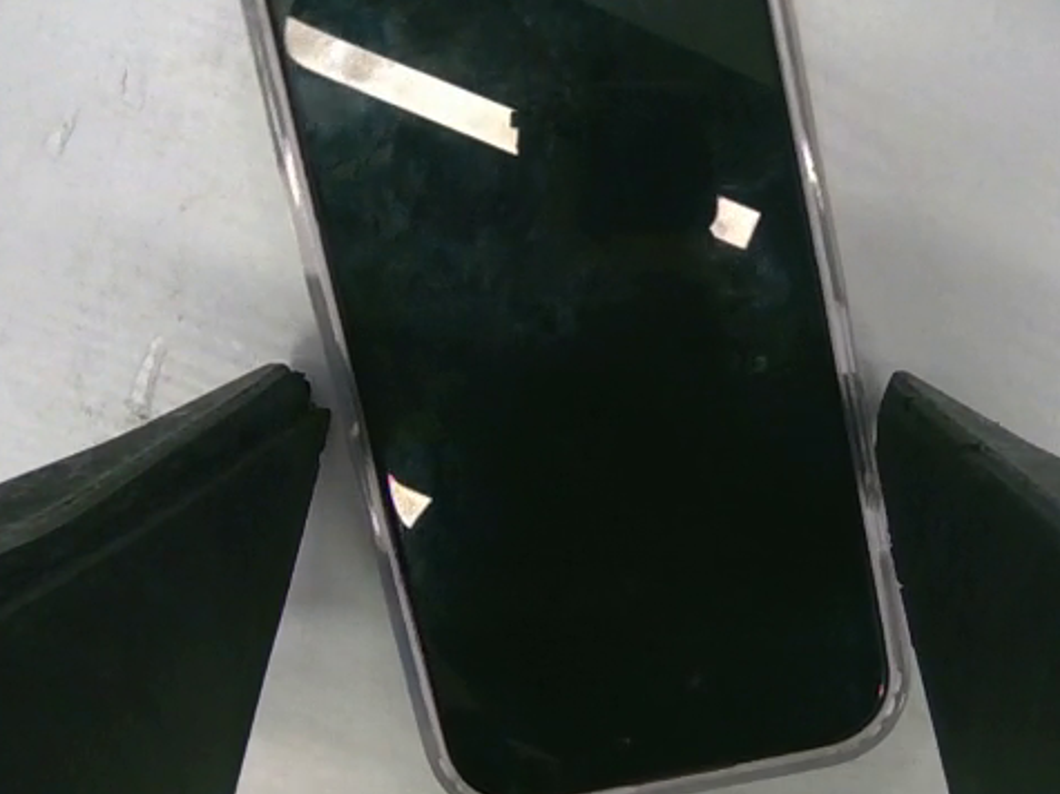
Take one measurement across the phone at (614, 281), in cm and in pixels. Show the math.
Actual size ≈ 8.0 cm
Endpoints: (326, 338), (832, 239)
Size in pixels = √((832 − 326)² + (338 − 239)²) = 516 px
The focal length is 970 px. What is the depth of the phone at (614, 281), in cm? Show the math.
Depth = focal length × actual size ÷ size in pixels = 970 × 8.0 ÷ 516 = 15.0 cm
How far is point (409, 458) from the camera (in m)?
0.151
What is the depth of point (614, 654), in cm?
15.5
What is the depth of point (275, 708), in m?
0.160
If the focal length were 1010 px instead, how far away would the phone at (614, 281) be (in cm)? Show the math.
Depth = focal length × actual size ÷ size in pixels = 1010 × 8.0 ÷ 516 = 15.7 cm
